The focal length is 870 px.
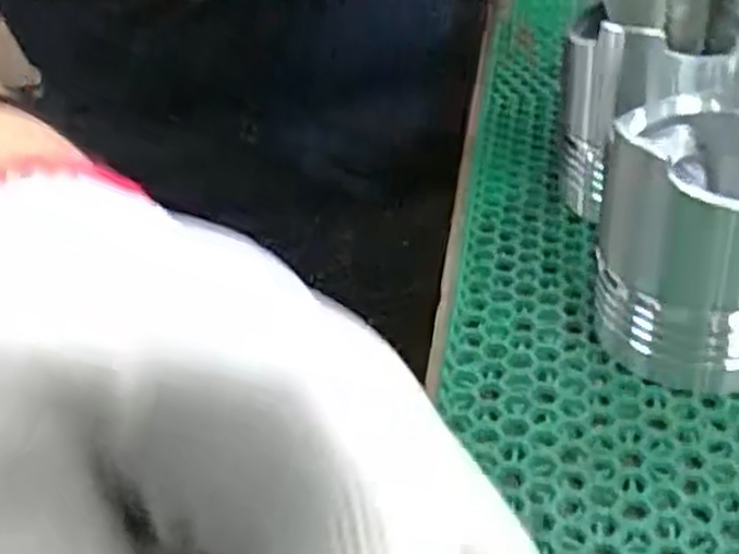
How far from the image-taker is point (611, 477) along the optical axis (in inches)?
11.37

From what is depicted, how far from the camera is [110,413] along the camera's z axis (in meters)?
0.118

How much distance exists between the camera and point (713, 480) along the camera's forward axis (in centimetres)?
28.2

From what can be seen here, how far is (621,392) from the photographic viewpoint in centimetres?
32.1

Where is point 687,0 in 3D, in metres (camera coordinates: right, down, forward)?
(0.145, -0.125, 0.388)

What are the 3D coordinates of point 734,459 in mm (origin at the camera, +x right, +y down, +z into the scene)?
(128, 64, 287)

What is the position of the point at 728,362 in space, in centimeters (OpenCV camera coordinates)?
(13.2, 3.1, 30.3)

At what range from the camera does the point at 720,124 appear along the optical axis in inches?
12.88

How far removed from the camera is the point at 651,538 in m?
0.266

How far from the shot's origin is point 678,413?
308 mm

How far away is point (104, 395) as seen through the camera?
0.118m

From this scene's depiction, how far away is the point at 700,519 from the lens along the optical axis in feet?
0.886
